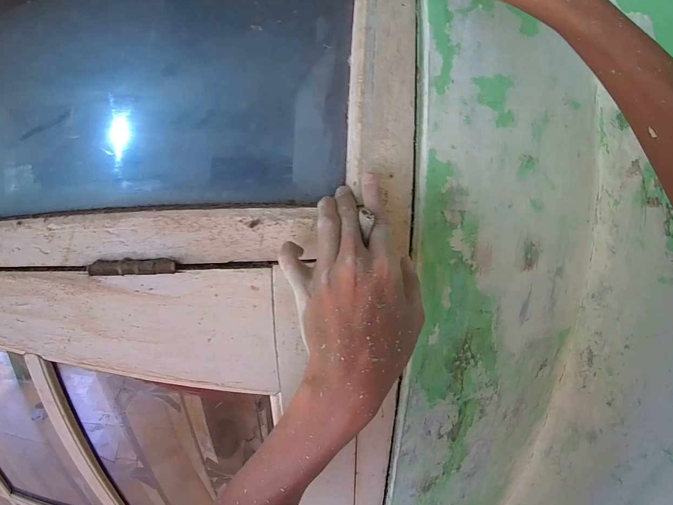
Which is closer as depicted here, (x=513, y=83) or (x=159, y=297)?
(x=159, y=297)

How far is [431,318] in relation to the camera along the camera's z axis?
33.4cm

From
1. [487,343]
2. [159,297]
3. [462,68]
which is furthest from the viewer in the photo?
[487,343]

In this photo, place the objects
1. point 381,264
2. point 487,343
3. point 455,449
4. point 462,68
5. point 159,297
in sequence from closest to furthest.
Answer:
1. point 381,264
2. point 159,297
3. point 462,68
4. point 487,343
5. point 455,449

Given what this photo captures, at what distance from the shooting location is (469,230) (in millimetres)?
322

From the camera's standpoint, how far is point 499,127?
0.310 meters

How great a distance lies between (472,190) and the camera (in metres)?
0.315

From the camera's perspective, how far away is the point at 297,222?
0.275 m

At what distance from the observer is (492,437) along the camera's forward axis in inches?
16.76

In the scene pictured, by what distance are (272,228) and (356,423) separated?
0.533ft

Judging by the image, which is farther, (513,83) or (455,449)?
(455,449)

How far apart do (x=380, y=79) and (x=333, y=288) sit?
7.33 inches

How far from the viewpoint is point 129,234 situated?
0.771 feet

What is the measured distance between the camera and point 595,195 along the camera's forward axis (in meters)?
0.377

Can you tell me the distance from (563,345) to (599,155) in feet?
0.989

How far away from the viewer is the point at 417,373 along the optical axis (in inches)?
13.62

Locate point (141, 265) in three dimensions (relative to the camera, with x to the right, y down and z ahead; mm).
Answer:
(-157, 11, 234)

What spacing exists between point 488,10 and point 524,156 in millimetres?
178

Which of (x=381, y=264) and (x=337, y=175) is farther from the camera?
(x=337, y=175)

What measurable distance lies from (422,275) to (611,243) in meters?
0.313

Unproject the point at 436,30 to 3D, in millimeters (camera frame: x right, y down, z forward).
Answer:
(94, -220, 265)

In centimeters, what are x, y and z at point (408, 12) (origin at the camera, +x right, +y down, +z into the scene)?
(6.4, -23.2, 25.6)

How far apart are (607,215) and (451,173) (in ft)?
0.942
